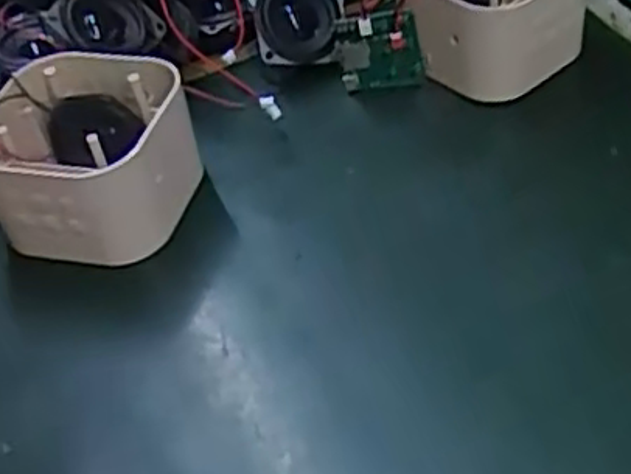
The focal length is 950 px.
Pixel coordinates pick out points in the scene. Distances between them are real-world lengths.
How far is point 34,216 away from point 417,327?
0.183 metres

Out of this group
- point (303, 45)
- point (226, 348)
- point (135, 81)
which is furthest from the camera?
point (303, 45)

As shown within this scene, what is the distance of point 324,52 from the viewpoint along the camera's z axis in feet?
1.758

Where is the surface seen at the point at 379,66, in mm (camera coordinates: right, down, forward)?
(35, -93, 514)

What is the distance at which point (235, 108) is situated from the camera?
1.621 ft

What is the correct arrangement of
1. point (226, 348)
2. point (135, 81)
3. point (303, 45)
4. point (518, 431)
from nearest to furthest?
1. point (518, 431)
2. point (226, 348)
3. point (135, 81)
4. point (303, 45)

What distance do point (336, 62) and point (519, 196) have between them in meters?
0.143

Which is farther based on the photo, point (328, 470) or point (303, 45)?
point (303, 45)

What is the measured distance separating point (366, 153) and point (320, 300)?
4.14 inches

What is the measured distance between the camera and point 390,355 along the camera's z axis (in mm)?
391

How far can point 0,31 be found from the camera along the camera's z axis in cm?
54.3

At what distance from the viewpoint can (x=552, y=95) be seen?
51.1cm

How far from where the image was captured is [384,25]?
503 mm

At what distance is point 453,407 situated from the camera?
14.62 inches

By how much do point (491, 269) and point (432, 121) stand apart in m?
0.118

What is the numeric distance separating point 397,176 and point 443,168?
24mm

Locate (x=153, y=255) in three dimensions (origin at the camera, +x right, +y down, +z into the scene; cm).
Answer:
(-7.8, 0.9, 46.6)

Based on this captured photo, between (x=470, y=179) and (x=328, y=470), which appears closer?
(x=328, y=470)

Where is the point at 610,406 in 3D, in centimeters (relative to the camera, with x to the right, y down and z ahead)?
(11.4, 6.5, 36.4)

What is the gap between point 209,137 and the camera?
48.7 centimetres

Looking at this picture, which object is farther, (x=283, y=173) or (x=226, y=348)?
(x=283, y=173)

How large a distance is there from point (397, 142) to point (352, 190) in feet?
0.130

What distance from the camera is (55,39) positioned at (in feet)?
1.683
